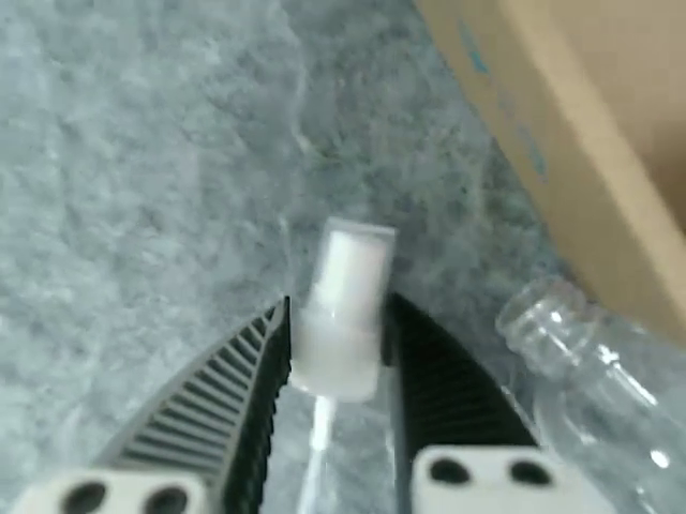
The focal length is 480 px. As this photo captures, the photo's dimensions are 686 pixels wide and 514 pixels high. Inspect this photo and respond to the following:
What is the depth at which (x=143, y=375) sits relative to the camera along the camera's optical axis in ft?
0.46

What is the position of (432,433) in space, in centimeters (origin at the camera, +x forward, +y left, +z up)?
(8.6, -1.6, -3.0)

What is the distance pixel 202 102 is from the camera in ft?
0.41

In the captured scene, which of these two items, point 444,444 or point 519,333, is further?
point 519,333

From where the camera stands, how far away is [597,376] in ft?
0.38

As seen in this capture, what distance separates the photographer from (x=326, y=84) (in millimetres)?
121

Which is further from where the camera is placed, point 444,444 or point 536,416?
point 536,416

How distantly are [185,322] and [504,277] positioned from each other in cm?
8.6

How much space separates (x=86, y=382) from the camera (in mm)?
142

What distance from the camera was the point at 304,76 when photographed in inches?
4.80

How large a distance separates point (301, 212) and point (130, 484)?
74 millimetres

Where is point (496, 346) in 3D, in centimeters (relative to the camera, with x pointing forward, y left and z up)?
(12.5, -4.0, -2.2)

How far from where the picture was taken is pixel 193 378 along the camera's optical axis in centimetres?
10.0

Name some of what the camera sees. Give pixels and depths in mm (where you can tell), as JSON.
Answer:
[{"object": "open bottle", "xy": [547, 321], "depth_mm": 115}, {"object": "cardboard box", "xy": [579, 139]}]

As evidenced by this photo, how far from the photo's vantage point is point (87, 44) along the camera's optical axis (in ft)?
0.42

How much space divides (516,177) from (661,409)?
0.07 m

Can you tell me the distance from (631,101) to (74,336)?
158mm

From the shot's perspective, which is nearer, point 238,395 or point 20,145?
point 238,395
